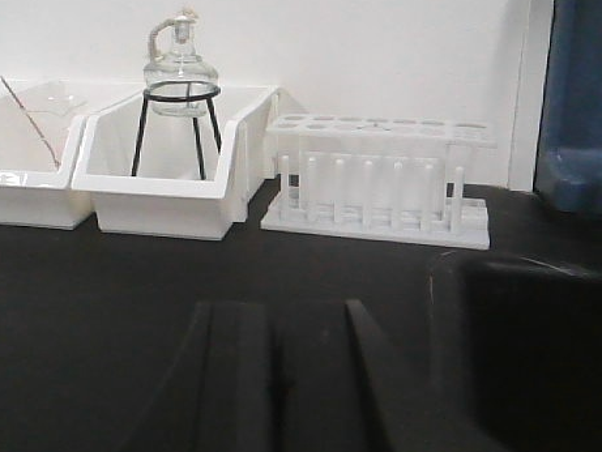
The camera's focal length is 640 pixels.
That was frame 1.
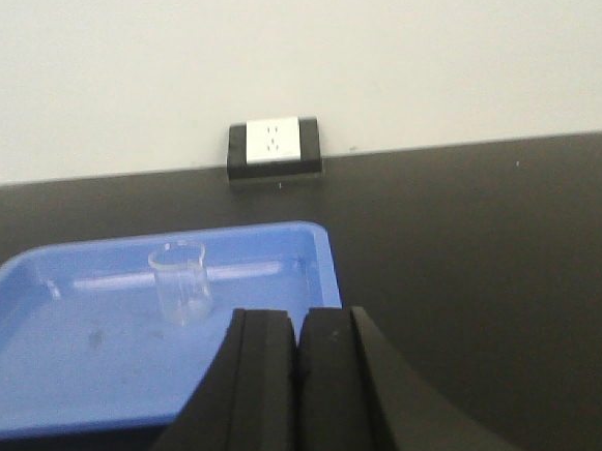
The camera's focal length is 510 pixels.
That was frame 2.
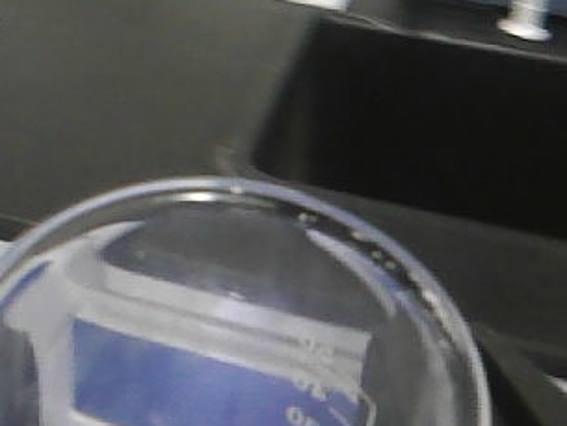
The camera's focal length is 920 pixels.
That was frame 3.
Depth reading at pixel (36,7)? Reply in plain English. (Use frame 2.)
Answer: Roughly 30.9 in.
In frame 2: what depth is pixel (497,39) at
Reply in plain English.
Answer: The depth is 31.8 in.
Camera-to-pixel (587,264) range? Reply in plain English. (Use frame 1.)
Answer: About 23.3 in.
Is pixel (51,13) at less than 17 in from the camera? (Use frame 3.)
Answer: no
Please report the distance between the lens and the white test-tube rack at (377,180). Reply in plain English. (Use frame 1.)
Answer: Approximately 25.8 in.
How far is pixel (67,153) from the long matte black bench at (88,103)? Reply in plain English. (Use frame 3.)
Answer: About 3.8 in apart.
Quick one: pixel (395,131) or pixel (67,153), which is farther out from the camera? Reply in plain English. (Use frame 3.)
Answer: Pixel (395,131) is farther.
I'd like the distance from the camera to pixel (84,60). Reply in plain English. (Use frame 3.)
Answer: Depth: 36.9 in.
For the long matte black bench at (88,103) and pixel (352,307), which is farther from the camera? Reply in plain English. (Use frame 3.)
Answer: The long matte black bench at (88,103) is the farther one.
